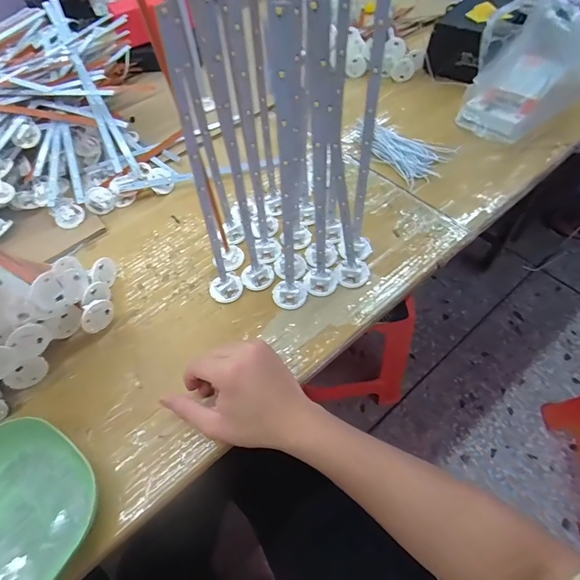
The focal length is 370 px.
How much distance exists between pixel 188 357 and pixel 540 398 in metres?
1.13

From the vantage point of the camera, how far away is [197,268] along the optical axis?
464mm

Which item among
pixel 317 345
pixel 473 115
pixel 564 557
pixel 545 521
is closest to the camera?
pixel 564 557

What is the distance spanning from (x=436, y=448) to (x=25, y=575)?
101.6 centimetres

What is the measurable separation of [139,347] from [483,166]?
543 millimetres

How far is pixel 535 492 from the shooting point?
3.303 ft

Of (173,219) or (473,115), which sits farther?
(473,115)

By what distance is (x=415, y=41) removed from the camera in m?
0.82

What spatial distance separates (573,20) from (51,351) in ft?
2.46

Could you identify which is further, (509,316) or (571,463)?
(509,316)

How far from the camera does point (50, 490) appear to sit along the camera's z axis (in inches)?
12.90

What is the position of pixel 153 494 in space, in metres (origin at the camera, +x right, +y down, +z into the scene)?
(-0.121, 0.179, 0.327)

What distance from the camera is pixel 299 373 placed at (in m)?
0.38

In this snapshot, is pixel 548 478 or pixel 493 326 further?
pixel 493 326

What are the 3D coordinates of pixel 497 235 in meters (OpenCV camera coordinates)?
(0.734, -0.198, 1.362)

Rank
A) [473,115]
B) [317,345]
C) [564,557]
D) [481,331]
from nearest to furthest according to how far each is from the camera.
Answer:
[564,557]
[317,345]
[473,115]
[481,331]

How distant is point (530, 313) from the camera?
4.206 ft

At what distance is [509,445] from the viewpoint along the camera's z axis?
1072mm

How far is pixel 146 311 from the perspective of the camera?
428 mm

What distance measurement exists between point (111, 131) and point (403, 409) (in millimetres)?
1052

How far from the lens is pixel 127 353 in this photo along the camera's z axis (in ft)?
1.32

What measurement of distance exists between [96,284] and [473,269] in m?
1.30

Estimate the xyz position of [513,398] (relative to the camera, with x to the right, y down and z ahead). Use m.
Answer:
(0.652, 0.314, 1.144)
